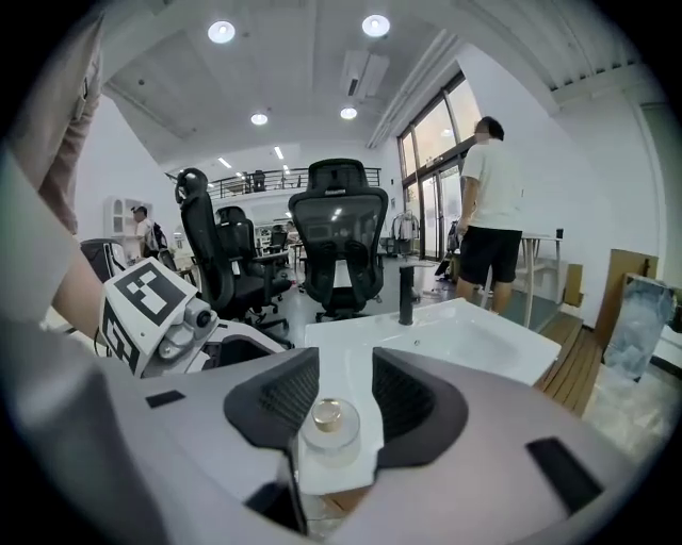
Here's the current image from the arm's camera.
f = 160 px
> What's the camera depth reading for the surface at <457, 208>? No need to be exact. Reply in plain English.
From the viewpoint of this photo, the surface at <457, 208> is 3.0 metres away.
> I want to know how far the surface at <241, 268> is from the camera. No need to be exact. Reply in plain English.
The distance from the camera to the surface at <241, 268> comes out to 1.4 metres.
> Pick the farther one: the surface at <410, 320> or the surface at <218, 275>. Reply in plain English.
Between the surface at <410, 320> and the surface at <218, 275>, the greater distance from the camera belongs to the surface at <218, 275>.
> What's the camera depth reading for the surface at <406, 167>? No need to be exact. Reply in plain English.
The estimated depth of the surface at <406, 167> from the camera is 4.6 metres.
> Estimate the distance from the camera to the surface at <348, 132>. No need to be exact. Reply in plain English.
Seen from the camera, the surface at <348, 132> lies at a depth of 4.8 metres.
